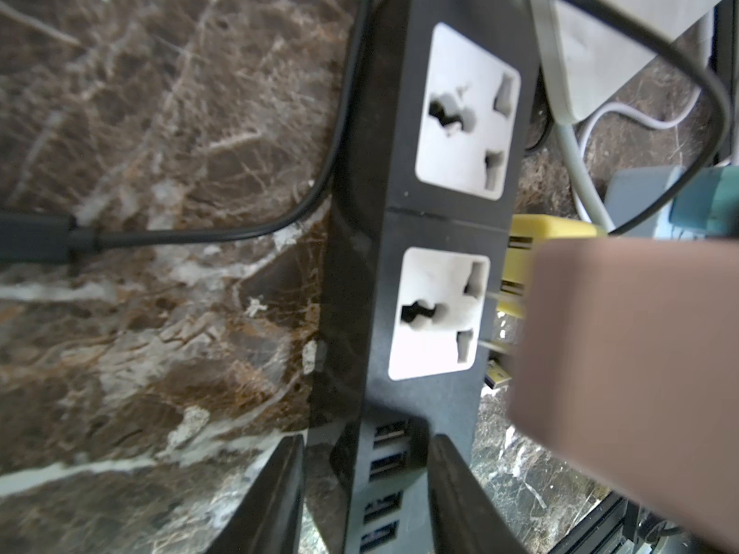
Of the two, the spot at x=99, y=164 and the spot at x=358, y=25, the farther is the spot at x=358, y=25.
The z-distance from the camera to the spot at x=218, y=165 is 3.2 inches.
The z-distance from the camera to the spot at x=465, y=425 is 3.9 inches.
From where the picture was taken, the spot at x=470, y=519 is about 2.5 inches away.
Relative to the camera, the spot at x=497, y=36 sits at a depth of 3.2 inches.
